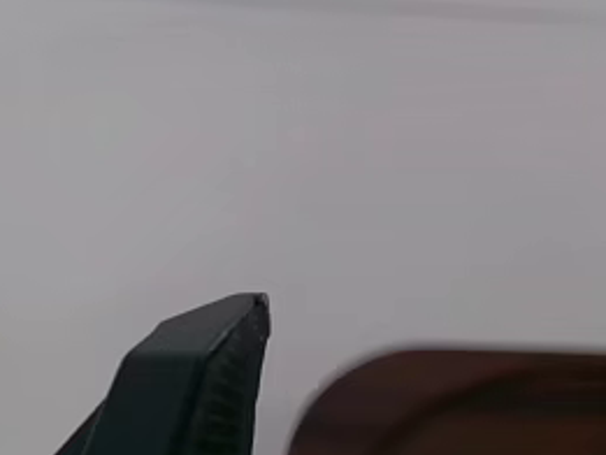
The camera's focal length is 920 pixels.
What is the depth value of the spot at pixel (166, 402)?
[A] 0.07m
[B] 0.04m

[A] 0.07m

quick q: the spot at pixel (186, 446) farther from cam than the spot at pixel (444, 419)?
[A] Yes
[B] No

[B] No

So how far is the spot at pixel (444, 419) from the spot at pixel (191, 421)?
[A] 0.04m
[B] 0.09m

[B] 0.09m

please estimate depth for the spot at pixel (207, 330)
[A] 0.04m
[B] 0.08m

[B] 0.08m

